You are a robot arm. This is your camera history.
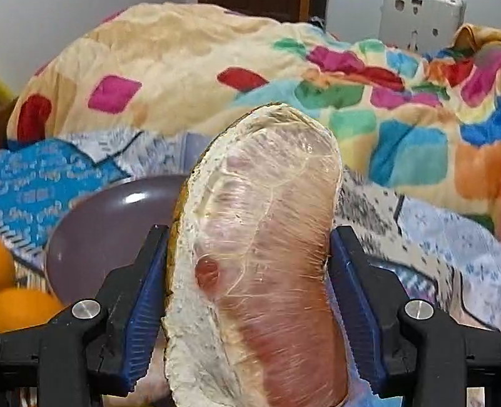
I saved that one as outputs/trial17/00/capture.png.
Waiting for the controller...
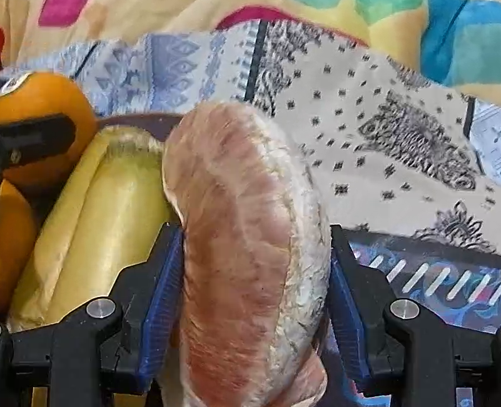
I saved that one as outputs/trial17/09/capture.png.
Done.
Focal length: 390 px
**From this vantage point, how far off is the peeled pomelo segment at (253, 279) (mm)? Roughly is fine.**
98 mm

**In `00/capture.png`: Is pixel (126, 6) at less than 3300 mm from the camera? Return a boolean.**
true

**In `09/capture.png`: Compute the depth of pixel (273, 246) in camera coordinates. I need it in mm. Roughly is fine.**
97 mm

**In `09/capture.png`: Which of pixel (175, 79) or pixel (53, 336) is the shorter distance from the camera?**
pixel (53, 336)

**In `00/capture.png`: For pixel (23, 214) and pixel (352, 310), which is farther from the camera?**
pixel (23, 214)

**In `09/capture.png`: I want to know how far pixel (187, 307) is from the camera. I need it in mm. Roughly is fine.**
110 mm

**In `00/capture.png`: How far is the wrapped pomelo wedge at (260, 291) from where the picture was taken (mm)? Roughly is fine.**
99 mm

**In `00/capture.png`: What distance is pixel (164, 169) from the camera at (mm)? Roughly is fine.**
522 mm

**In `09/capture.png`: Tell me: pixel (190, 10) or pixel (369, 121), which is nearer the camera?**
pixel (369, 121)

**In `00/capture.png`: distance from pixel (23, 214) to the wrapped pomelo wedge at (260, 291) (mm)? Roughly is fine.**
327 mm

